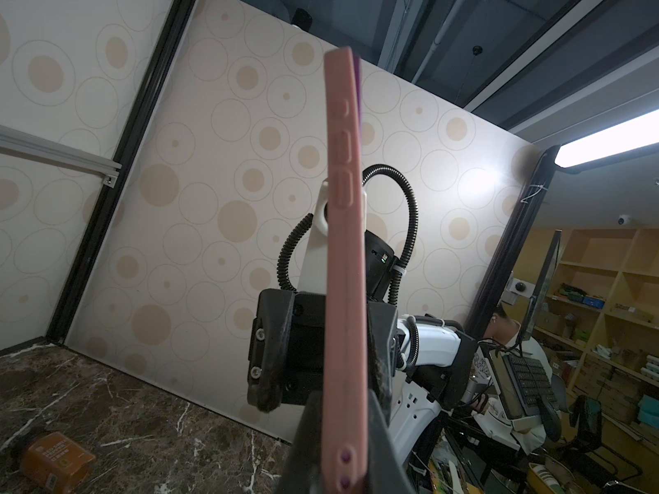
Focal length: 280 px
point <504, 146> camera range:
74 cm
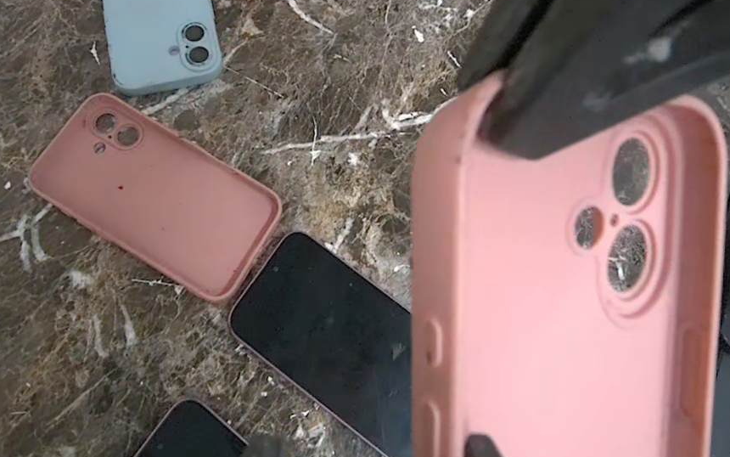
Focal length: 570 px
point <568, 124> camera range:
9 cm
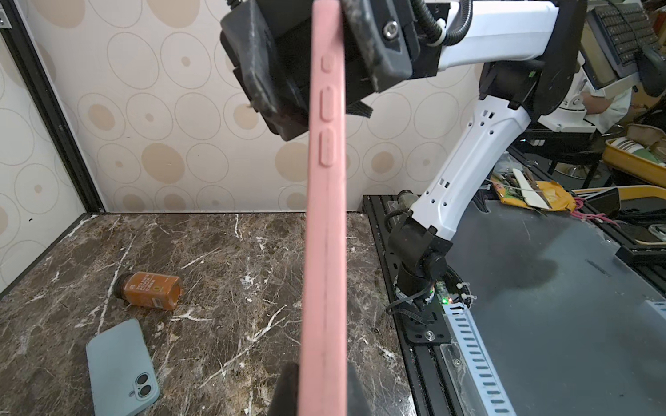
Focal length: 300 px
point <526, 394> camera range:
43 cm
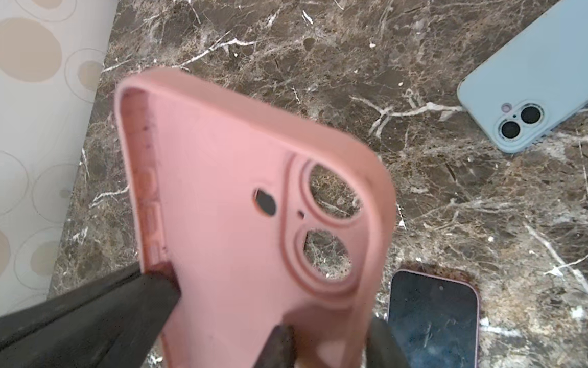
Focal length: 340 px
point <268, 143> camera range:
7 cm
